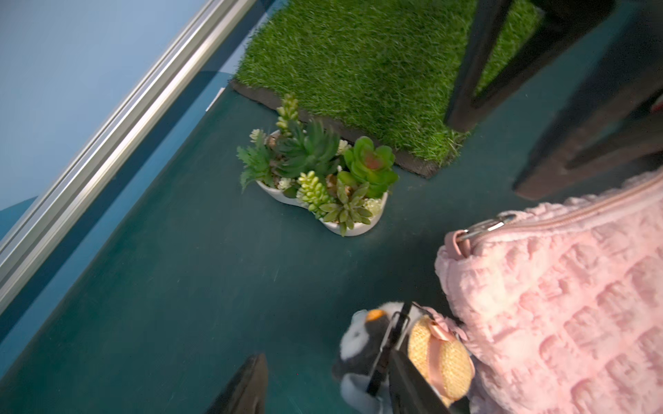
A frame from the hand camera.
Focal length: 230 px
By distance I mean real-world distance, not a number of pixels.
Point (402, 194) and point (371, 59) sit about 18.0 cm from each other.
The penguin plush at (362, 341) is at a depth of 13.5 cm.
In this image, the depth of point (115, 21) is roughly 25.0 cm.
